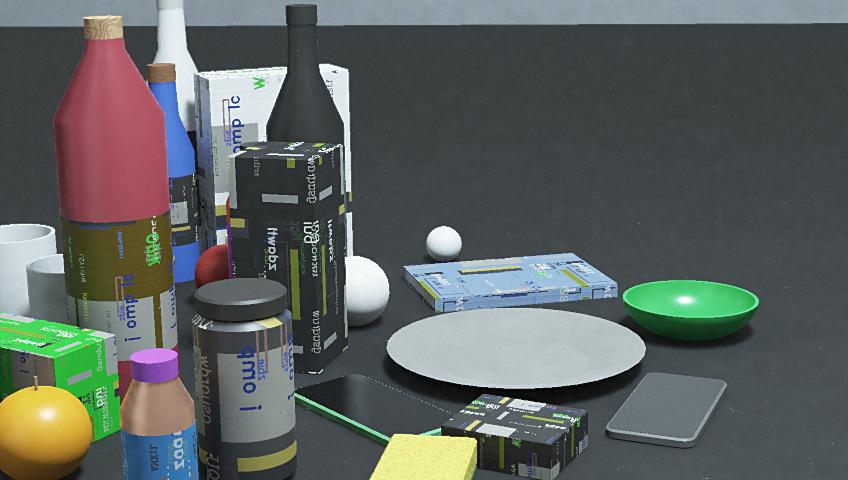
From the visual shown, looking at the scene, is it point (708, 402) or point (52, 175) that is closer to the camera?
point (708, 402)

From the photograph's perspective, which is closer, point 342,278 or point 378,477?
point 378,477

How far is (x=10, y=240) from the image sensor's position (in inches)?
54.00

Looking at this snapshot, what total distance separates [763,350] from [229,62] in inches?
96.26

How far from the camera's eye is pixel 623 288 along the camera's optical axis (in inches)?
57.74

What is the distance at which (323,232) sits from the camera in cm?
120.4

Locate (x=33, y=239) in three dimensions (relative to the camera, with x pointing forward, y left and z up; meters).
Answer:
(1.311, 0.364, 0.000)

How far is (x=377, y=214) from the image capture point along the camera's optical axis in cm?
182.1

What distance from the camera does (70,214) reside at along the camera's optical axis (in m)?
1.113

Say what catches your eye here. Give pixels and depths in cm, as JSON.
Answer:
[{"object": "bottle", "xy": [115, 200], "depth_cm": 110.1}]

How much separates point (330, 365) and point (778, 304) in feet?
1.539

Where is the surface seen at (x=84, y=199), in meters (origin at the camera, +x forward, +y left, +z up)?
(1.102, 0.266, 0.032)

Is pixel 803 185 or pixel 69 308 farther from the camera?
pixel 803 185

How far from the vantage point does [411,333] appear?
1.273 m

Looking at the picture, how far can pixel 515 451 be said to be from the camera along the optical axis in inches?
39.12

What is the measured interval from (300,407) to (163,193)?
0.205 metres

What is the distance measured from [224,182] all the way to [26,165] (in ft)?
2.619

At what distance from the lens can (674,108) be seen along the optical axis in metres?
2.677
